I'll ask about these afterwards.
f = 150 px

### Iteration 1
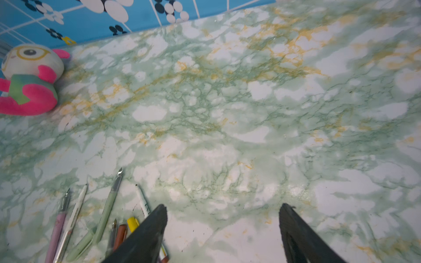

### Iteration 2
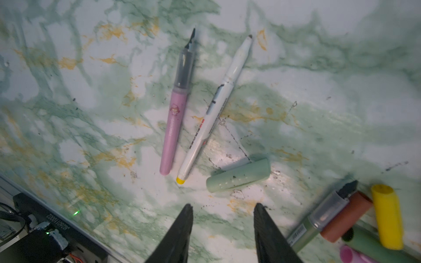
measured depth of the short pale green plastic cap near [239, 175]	4.6 inches
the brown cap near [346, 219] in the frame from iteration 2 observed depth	4.2 inches
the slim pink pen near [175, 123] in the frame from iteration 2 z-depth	4.8 inches
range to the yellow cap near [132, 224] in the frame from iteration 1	3.0 inches
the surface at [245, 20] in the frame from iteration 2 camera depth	3.8 inches
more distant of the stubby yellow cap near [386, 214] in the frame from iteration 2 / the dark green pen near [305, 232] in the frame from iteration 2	the dark green pen
